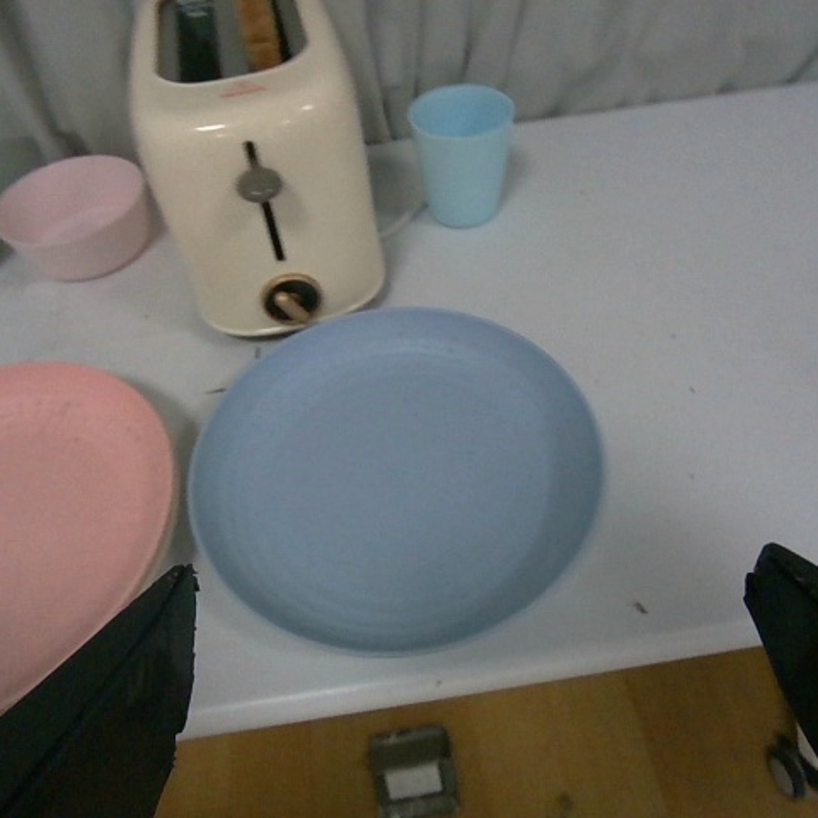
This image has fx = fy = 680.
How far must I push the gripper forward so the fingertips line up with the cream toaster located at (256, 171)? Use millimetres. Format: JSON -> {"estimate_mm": 301}
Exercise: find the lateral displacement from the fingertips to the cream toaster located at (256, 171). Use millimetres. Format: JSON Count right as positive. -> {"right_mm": -81}
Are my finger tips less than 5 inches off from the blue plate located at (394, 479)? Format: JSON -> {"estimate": false}
